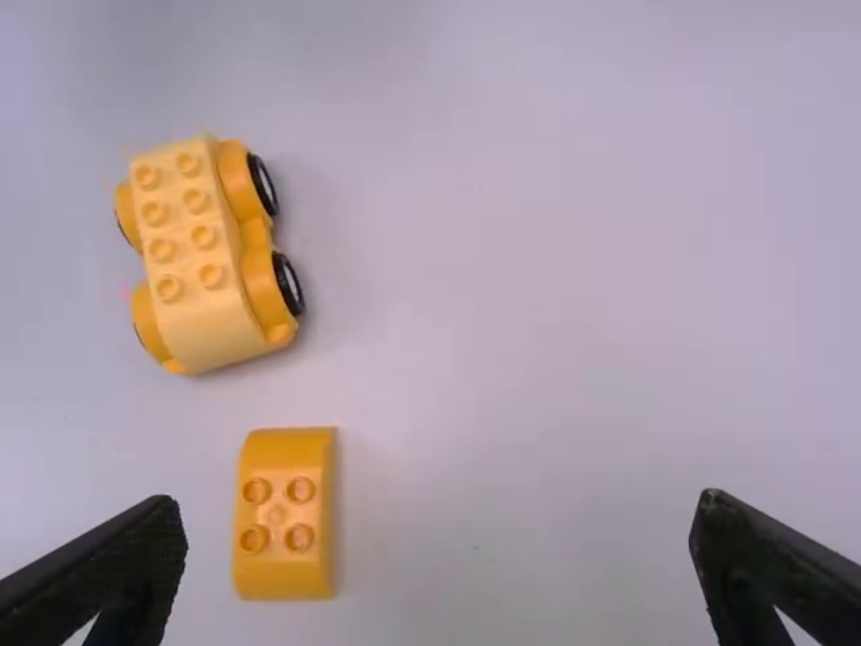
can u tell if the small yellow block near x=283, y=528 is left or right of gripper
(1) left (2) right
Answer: (1)
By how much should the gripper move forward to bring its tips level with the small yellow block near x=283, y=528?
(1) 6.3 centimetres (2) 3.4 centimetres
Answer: (1)
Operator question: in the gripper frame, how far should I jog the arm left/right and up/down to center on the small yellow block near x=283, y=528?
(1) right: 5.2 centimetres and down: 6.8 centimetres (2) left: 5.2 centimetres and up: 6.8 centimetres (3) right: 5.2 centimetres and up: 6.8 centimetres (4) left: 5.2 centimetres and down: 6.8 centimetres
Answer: (4)
